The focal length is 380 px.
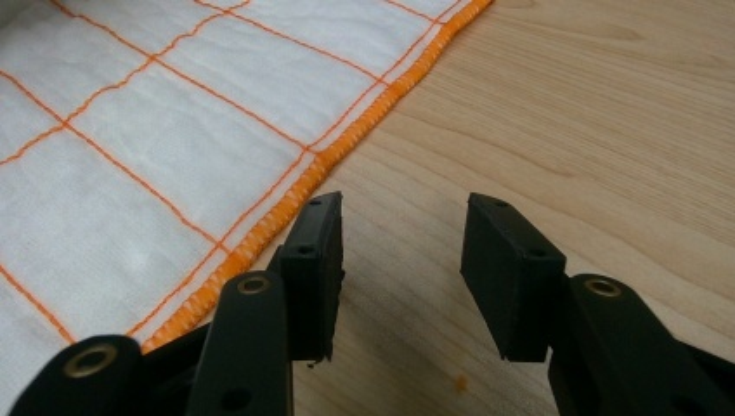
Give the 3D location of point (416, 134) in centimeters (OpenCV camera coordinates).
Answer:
(1.9, -2.8, 14.4)

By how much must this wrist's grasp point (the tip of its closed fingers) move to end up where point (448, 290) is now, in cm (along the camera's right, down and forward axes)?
(1.5, 1.8, 0.0)

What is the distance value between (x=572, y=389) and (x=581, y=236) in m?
0.071

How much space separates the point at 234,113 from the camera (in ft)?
0.495

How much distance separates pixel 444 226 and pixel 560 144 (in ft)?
0.190

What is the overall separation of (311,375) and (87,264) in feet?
0.263

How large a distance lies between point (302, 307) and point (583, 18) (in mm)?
193

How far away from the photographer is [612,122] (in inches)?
5.75

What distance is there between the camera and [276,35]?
0.176 m

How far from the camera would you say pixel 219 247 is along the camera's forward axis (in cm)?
12.1

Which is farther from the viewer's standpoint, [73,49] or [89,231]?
[73,49]

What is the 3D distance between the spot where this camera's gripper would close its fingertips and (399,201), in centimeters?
1.9

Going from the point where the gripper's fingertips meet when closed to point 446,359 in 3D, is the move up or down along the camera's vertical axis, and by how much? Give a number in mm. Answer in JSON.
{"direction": "down", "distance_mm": 35}

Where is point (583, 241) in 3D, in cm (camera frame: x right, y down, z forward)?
(6.9, 1.1, 12.0)

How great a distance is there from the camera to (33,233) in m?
0.124

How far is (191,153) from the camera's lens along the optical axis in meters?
0.141

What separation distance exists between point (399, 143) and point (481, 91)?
0.044 metres

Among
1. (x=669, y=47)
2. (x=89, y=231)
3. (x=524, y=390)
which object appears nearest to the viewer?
(x=524, y=390)

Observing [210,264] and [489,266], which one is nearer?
[489,266]

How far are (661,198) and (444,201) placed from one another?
7.4 cm

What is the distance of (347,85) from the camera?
0.518ft

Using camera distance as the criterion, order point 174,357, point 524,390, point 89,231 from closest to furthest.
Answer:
1. point 174,357
2. point 524,390
3. point 89,231

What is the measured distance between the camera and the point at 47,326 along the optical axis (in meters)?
0.109

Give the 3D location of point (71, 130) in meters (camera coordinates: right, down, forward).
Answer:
(-0.116, -0.030, 0.147)

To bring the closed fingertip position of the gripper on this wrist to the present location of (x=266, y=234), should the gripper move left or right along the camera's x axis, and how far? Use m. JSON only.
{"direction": "left", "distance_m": 0.042}

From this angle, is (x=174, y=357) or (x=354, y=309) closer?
(x=174, y=357)

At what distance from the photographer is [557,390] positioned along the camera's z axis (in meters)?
0.068
